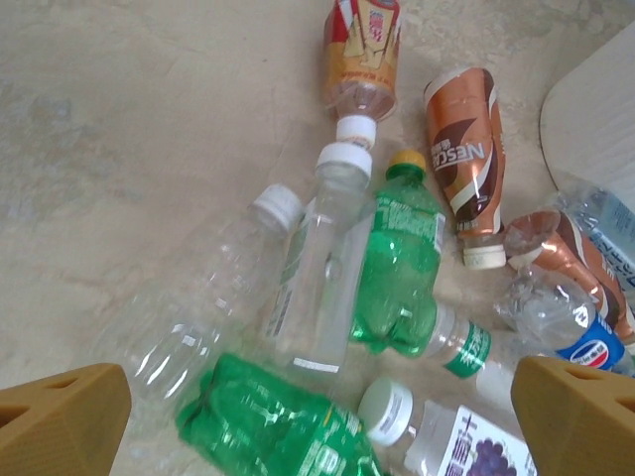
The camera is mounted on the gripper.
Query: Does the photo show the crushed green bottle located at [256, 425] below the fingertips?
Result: Yes.
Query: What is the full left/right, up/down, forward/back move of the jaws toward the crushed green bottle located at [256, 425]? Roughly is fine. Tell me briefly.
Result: The crushed green bottle located at [256, 425] is 0.03 meters left, 0.12 meters down and 0.08 meters forward.
